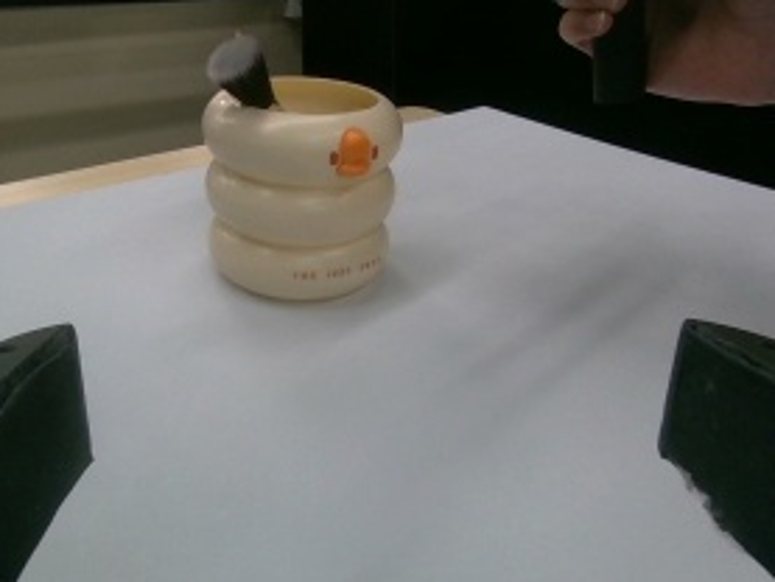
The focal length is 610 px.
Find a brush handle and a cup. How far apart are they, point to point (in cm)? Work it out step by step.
Brush handle: at (619, 46), depth ≈ 28.9 cm
Cup: at (297, 172), depth ≈ 28.1 cm
Offset across the image ≈ 16.6 cm
Depth offset = 28.9 - 28.1 = 0.8 cm
Total distance = √(offset across the image² + depth offset²) = √(16.6² + 0.8²) = 16.6 cm
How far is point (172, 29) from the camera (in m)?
1.586
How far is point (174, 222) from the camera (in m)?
0.403
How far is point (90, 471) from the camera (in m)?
0.222
